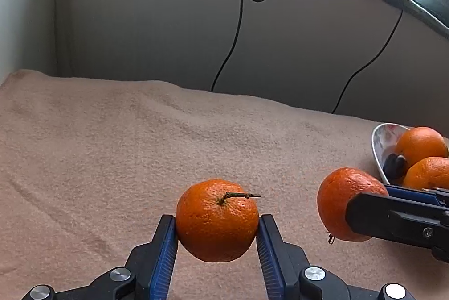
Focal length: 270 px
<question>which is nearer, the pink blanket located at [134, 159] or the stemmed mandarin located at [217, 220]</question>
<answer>stemmed mandarin</answer>
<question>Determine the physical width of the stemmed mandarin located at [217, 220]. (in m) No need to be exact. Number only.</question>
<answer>0.03</answer>
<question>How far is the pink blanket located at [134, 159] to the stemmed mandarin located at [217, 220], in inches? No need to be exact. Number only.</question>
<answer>5</answer>
